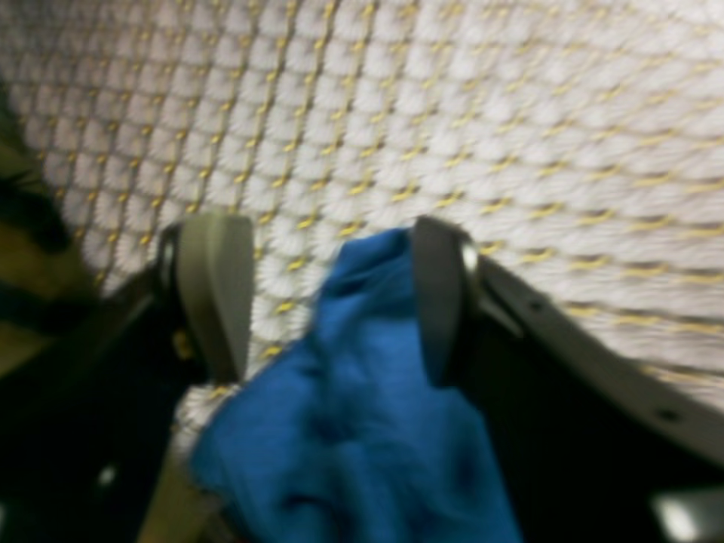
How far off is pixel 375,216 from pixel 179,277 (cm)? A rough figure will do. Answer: 18cm.
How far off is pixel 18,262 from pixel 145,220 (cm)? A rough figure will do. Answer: 110cm.
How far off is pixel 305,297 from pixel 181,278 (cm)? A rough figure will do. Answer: 16cm.
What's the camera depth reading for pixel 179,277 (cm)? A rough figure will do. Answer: 8cm.
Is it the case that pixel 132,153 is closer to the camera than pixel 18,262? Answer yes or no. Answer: Yes.
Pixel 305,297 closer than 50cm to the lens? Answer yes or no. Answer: Yes.
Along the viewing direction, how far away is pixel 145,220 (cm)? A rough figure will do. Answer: 26cm.
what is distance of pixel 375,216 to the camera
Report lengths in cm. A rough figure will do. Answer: 25cm.
